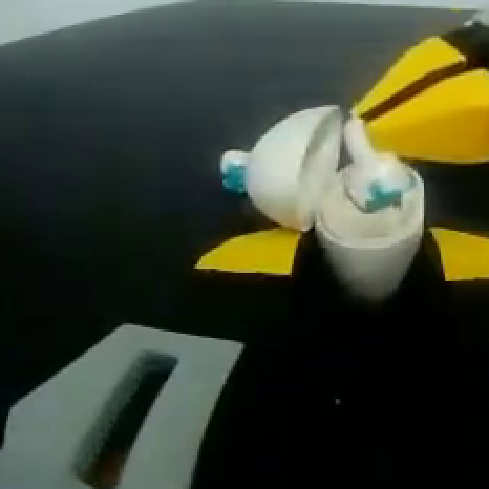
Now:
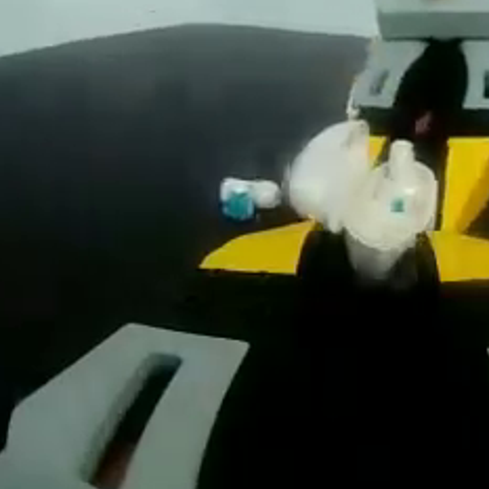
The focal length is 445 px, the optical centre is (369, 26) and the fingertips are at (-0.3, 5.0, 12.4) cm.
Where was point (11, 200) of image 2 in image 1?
[9, 192]
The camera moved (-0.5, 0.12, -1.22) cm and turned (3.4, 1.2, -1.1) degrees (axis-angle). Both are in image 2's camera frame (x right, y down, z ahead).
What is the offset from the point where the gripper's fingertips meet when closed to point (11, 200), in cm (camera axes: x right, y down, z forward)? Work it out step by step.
Same point in image 1: (9, 192)
Lens distortion: too large to triangulate
Depth ~ 15.1 cm
Right of the camera ~ -17.5 cm
Down from the camera ~ 8.5 cm
Offset = (right, down, depth) - fingertips = (-17.5, 8.5, 15.1) - (-0.3, 5.0, 12.4) = (-17.2, 3.5, 2.7) cm
Would closing now pinch that exact spot? no
